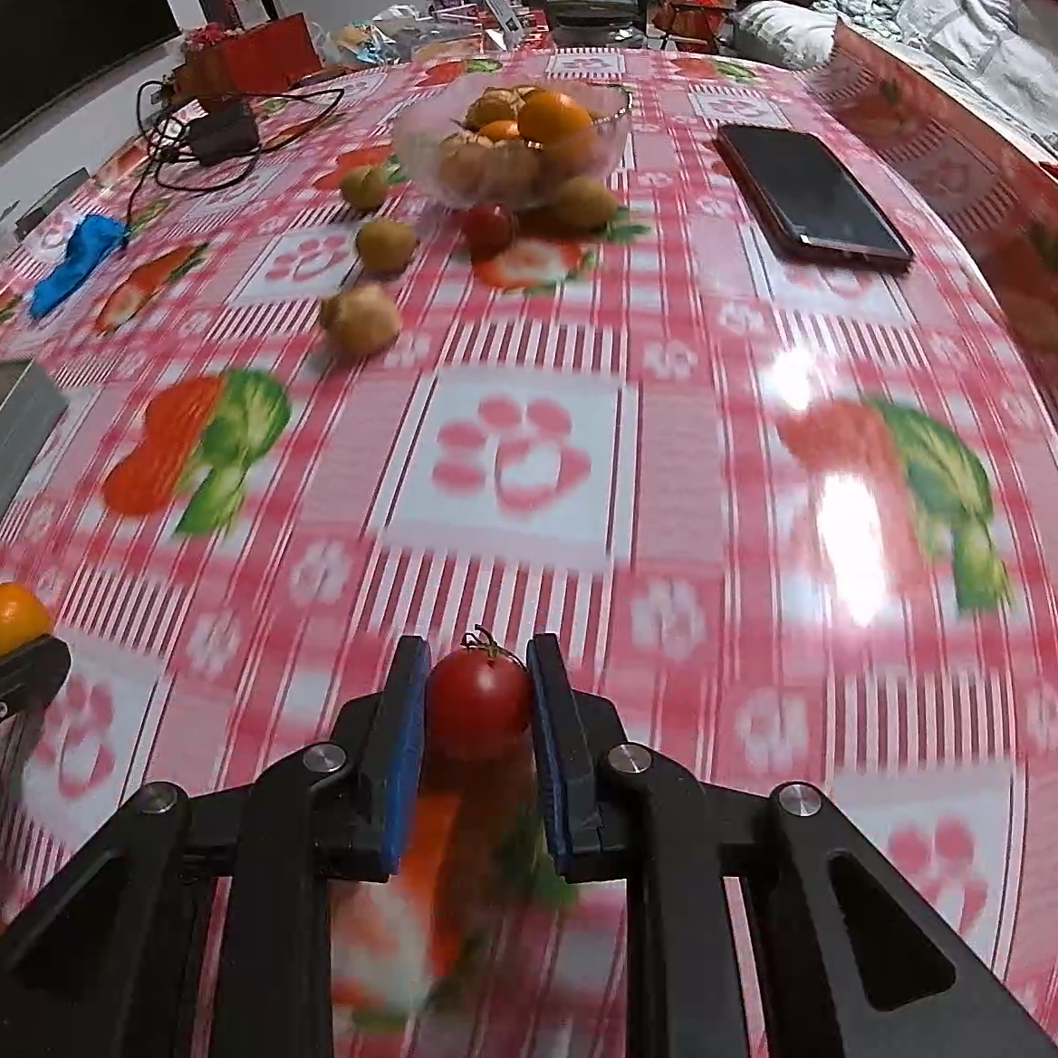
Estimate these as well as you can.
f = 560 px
Test: the walnut width greater than 4.4 cm?
no

how far apart the black phone at [808, 196] and the red tomato at [477, 701]
Use cm.
28.5 cm

what is distance between the walnut at [362, 319] and the blue cloth at [75, 263]
Use cm.
34.6 cm

Which is further into the scene, the blue cloth or the walnut?
the blue cloth

Which sits closer to the camera, the red tomato or the black phone, in this frame?
the red tomato

